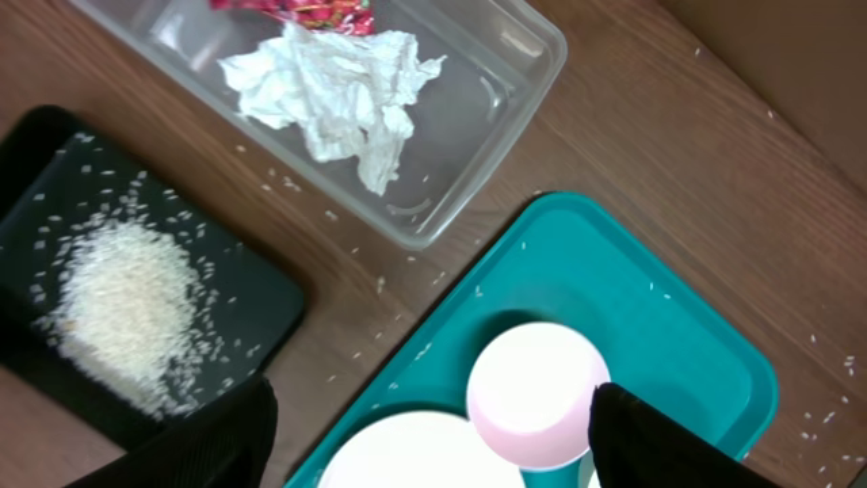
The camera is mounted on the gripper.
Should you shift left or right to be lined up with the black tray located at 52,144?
Left.
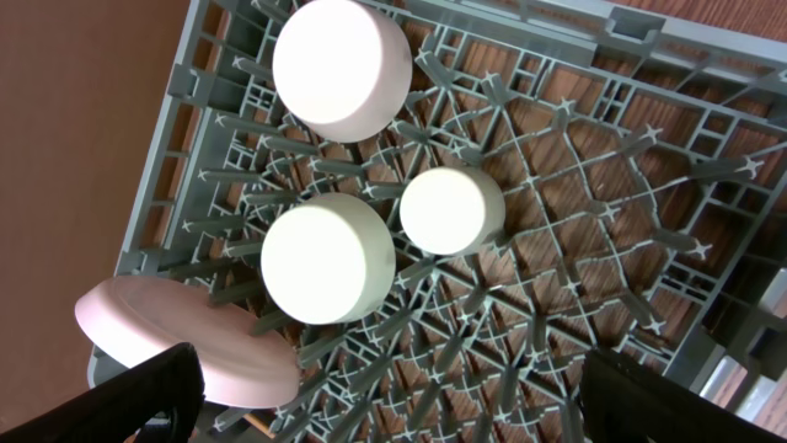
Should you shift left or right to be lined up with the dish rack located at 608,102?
Right.
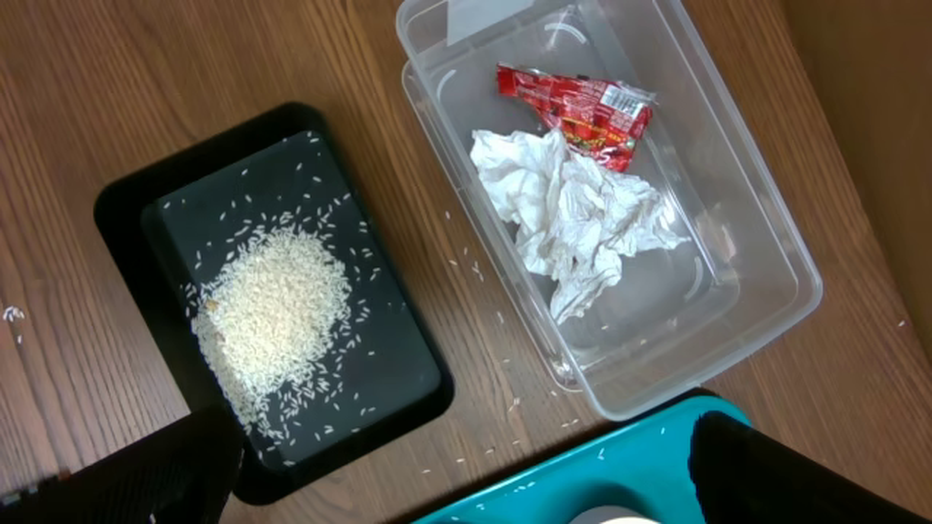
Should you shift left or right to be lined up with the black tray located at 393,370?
Left.
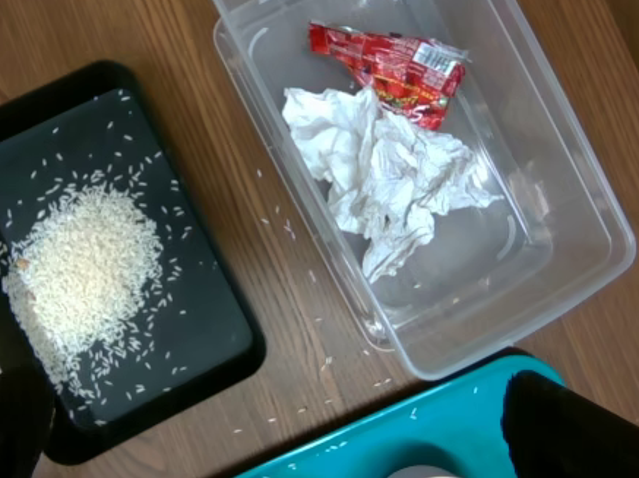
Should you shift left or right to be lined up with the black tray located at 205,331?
Left.
